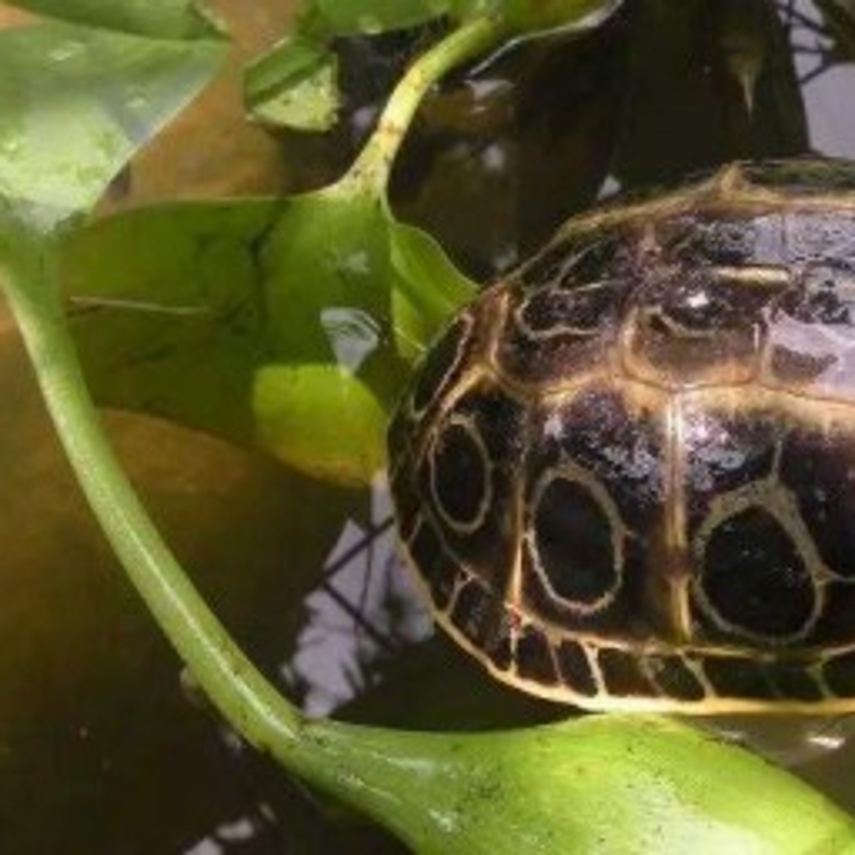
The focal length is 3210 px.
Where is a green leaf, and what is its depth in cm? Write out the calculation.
Position in the image: (262, 318)
Endpoints: (68, 298), (432, 335)
Apparent size = sqrt((432 - 68)^2 + (335 - 298)^2) = 366 px
True size ≈ 6.6 cm
Distance = focal length * true size / apparent size = 3210 * 6.6 / 366 = 57.9 cm
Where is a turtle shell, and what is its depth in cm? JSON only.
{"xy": [793, 442], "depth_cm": 52.9}
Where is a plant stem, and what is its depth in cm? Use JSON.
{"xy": [131, 512], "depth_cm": 51.5}
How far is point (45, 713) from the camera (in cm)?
58.6
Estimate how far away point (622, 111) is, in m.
0.659
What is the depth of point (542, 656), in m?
0.552
